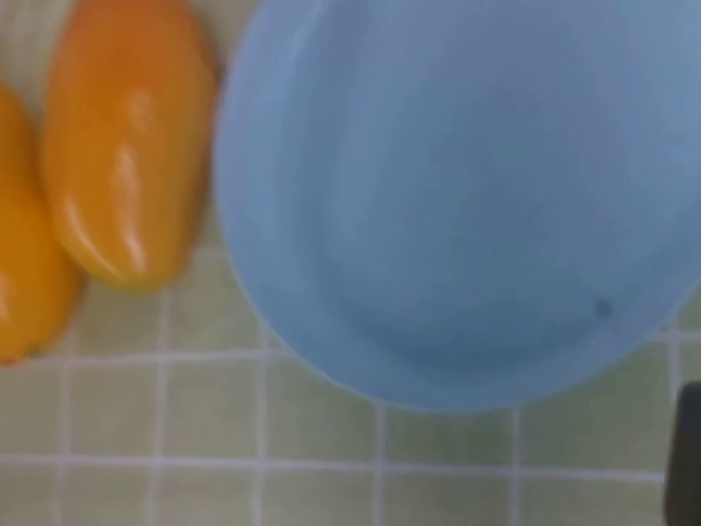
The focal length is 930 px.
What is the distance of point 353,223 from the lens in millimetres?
336

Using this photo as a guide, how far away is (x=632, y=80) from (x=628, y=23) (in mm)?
19

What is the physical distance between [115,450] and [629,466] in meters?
0.21

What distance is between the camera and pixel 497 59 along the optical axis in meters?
0.32

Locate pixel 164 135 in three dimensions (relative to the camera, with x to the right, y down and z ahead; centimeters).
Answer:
(-6.7, -4.6, 34.4)

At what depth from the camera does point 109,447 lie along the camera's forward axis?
0.39 meters

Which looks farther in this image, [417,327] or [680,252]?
[417,327]

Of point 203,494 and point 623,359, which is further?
point 203,494

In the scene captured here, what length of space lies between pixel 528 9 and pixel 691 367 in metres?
0.13

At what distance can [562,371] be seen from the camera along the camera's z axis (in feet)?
0.91

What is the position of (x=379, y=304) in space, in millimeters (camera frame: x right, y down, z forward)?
(10, 15, 324)

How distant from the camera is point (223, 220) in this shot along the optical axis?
344 millimetres

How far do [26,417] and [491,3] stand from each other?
0.26m

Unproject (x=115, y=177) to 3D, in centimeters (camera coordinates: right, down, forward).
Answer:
(-8.4, -3.1, 34.0)

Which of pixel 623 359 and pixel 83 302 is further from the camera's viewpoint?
pixel 83 302

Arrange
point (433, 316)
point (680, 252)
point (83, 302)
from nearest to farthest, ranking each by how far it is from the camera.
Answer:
point (680, 252), point (433, 316), point (83, 302)

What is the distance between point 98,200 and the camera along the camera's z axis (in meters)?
0.34

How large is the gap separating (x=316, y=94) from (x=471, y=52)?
5.9cm

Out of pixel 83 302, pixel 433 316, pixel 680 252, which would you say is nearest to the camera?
pixel 680 252

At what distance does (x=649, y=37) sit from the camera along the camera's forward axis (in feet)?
0.96

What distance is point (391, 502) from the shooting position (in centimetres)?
31.7

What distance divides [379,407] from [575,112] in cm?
12.0

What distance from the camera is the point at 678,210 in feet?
0.92
